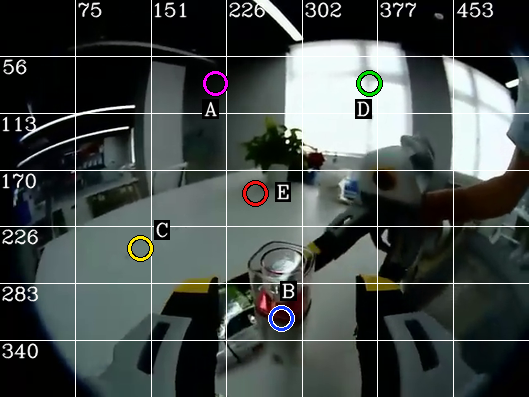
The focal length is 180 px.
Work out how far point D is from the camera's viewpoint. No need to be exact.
160 cm, roughly.

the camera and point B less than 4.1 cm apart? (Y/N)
N

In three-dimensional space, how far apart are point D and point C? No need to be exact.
Around 253 cm, point to point.

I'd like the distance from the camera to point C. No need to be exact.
Approximately 35 cm.

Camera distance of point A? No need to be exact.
Depth: 228 cm.

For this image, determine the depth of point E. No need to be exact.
85 cm from the camera.

